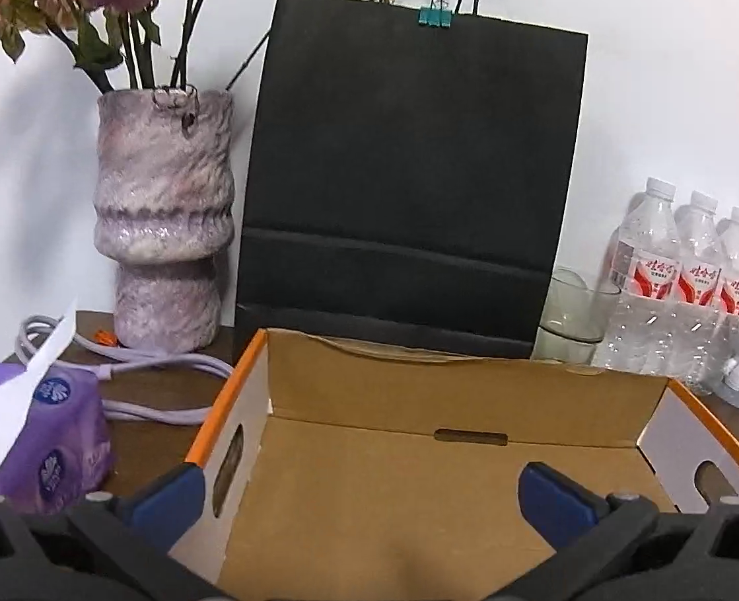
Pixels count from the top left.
Estimate the distance between the camera and the surface at (514,102). Measure in cm. Format: JSON -> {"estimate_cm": 35.5}
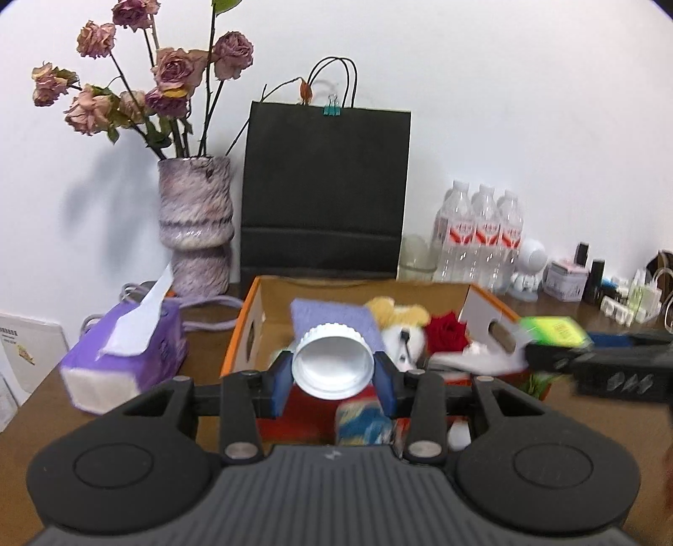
Estimate the distance between the camera and the surface at (279,272). Measure in cm. Format: JSON -> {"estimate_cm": 50.2}
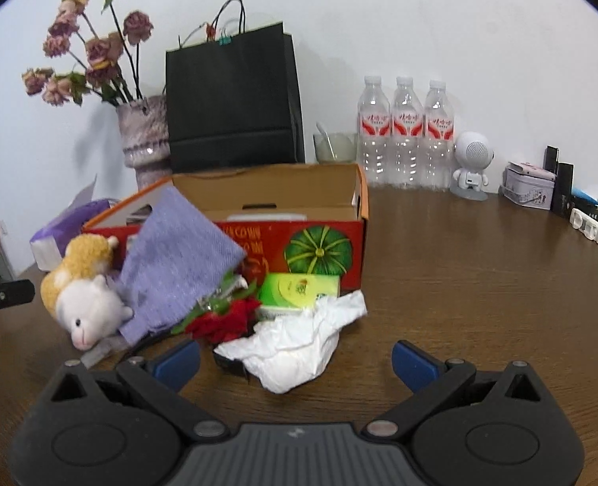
Estimate the distance between the camera and the surface at (496,380). Measure in cm. Format: JSON -> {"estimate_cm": 7.0}
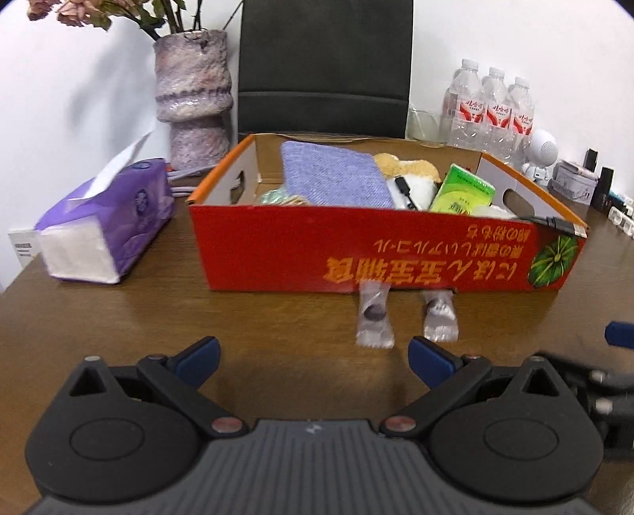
Estimate the distance between the camera and the surface at (521,67). Measure in cm. Format: JSON -> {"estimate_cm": 39.6}
